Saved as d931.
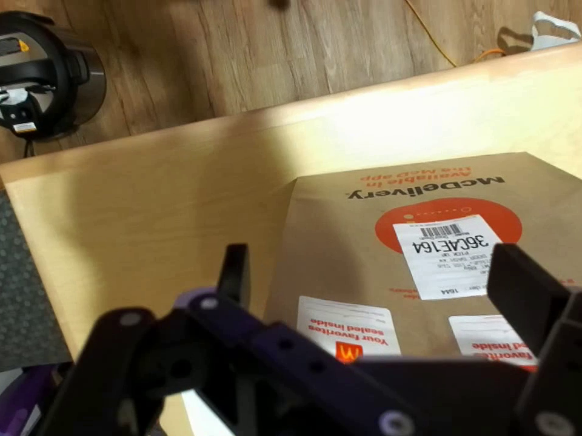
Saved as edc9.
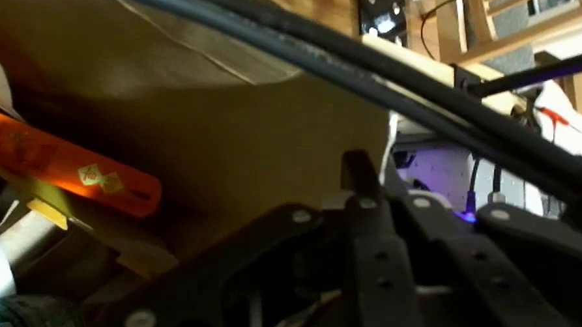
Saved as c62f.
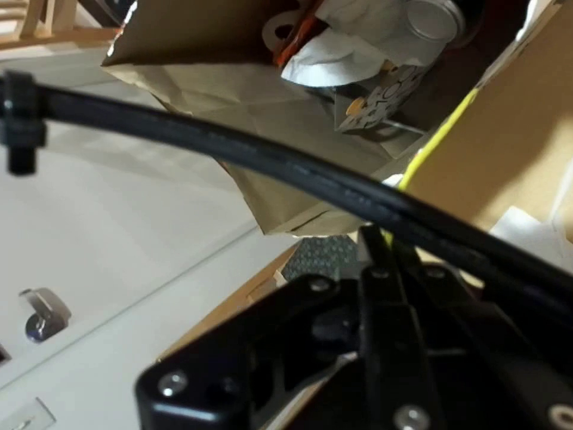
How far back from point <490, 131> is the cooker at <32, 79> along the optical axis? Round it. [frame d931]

Just about 45 centimeters.

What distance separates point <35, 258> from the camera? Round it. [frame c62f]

It's about 126 centimeters away.

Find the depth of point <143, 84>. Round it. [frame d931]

It's roughly 130 centimeters from the lens.

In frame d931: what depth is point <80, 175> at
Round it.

About 59 centimeters.

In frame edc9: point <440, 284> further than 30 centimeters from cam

No.

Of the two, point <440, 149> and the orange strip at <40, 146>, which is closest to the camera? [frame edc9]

Closer: the orange strip at <40, 146>

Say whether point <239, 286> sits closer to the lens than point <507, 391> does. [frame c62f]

No.

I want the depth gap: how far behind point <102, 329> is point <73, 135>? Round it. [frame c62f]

That's about 51 centimeters.

